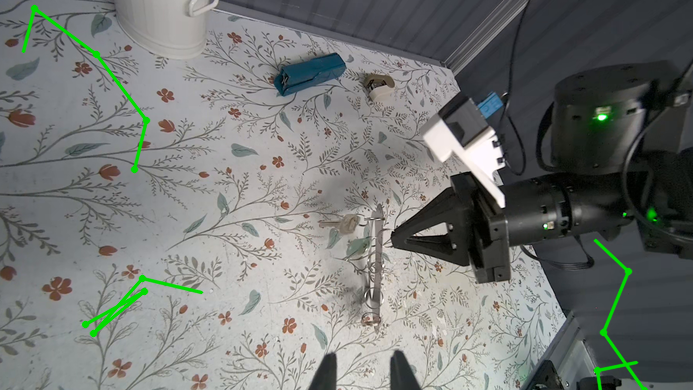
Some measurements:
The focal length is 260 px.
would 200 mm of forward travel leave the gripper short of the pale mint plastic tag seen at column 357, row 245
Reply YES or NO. YES
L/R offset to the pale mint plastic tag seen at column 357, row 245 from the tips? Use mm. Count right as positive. -3
